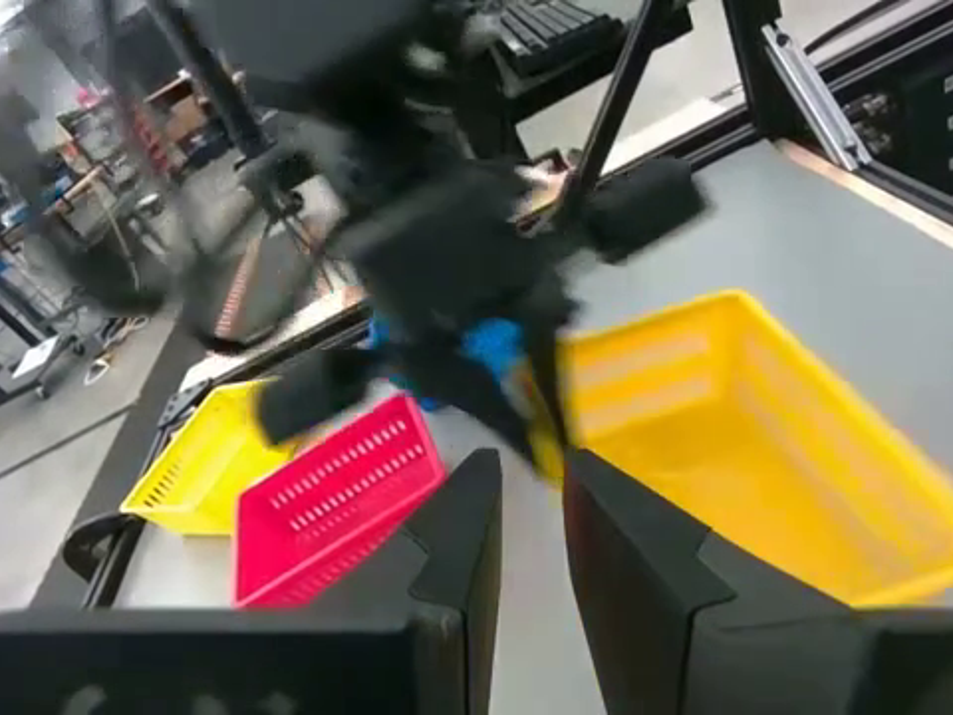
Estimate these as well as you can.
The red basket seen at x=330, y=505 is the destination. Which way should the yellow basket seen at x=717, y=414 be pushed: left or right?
left
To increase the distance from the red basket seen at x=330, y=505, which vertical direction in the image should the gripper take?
up
